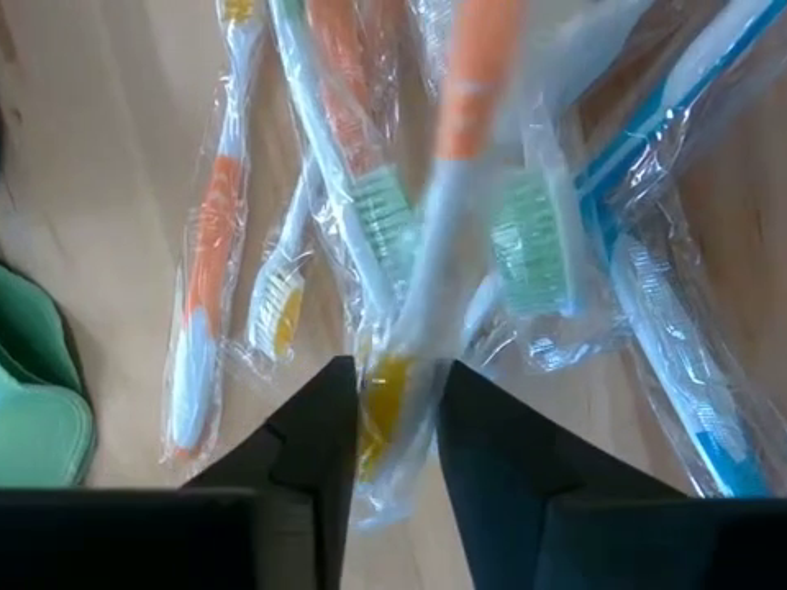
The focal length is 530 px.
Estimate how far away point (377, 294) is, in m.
0.10
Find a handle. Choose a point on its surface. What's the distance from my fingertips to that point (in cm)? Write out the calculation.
Where the fingertips would meet: pixel (398, 392), depth ≈ 11.0 cm
Handle: pixel (479, 66), depth ≈ 9.3 cm
Forward = object depth - fingertip depth = 9.3 - 11.0 = -1.7 cm
Right of the fingertips ≈ 1.3 cm
Down from the fingertips ≈ -6.0 cm
Distance = √(forward² + right² + down²) = √((-1.7)² + 1.3² + (-6.0)²) = 6.4 cm
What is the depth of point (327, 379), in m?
0.09
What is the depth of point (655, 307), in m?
0.12
